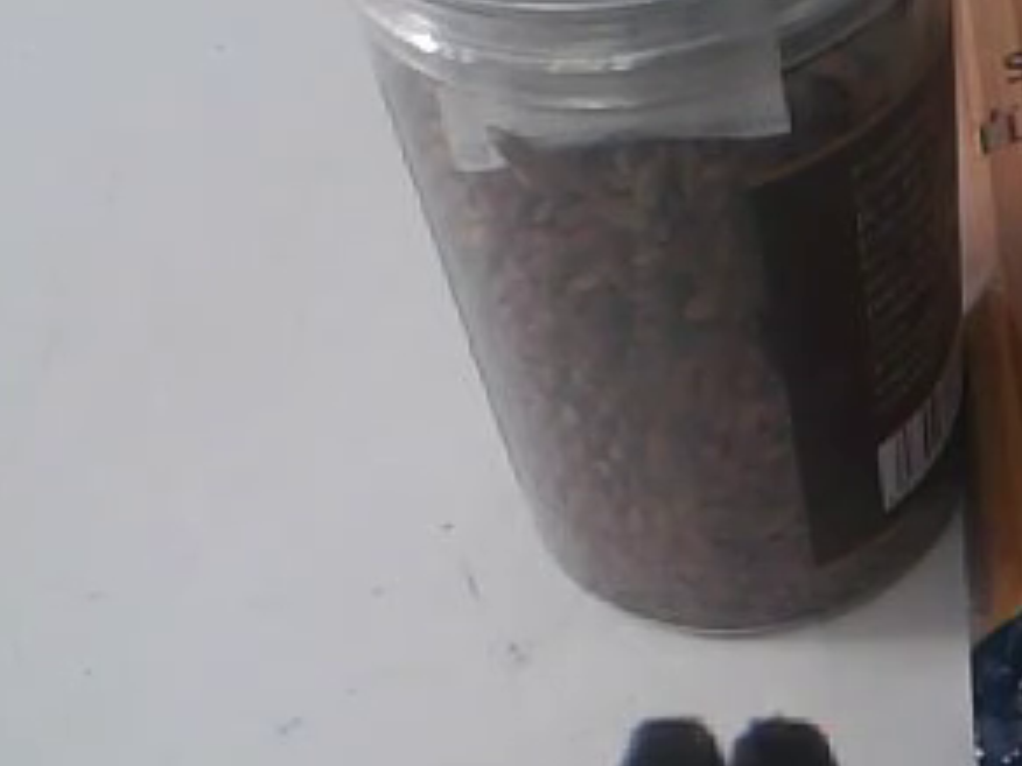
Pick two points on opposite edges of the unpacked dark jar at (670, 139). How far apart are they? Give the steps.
Real size: about 6.9 cm
Endpoints: (399, 145), (955, 133)
Size in pixels = sqrt((955 - 399)^2 + (145 - 133)^2) = 556 px
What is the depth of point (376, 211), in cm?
34.1
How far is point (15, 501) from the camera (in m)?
0.300
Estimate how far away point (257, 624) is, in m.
0.276
